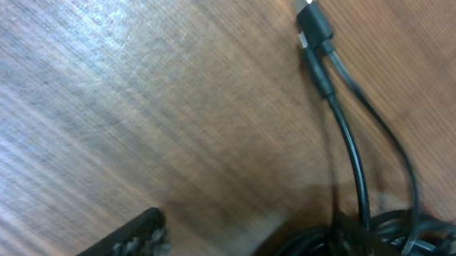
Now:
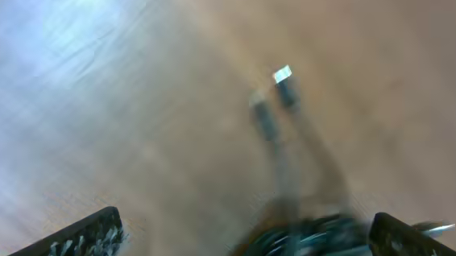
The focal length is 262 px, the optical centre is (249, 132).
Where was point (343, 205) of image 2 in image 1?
[411, 195]
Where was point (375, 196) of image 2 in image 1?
out of view
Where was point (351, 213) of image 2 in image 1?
[425, 208]
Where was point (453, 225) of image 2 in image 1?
out of view
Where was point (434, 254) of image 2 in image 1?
on the gripper
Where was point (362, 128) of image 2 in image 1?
[441, 84]
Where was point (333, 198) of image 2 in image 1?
[396, 184]
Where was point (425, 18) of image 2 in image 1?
out of view
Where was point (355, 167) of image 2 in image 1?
[430, 141]
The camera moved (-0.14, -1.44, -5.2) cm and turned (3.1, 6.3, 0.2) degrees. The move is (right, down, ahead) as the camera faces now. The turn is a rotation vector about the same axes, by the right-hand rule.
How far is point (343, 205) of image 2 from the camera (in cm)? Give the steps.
In image 1: (411, 195)
Lens distortion: small
With the camera's turn undone = (411, 195) rotated by (-3.1, -6.3, -0.2) degrees = (376, 206)
Shift in x = 376 - 343 = 33 px
Pixels from centre = 376 - 249 = 127 px
Depth = (focal length * move right - pixels from centre * move ahead) / shift = (262 * (-0.14) - 127 * (-5.2)) / 33 = (-36.68 - (-660.4)) / 33 = 623.72 / 33 = 18.9 cm
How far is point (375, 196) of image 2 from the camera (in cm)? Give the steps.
In image 1: out of view, so can't triangulate
Depth: about 19.9 cm
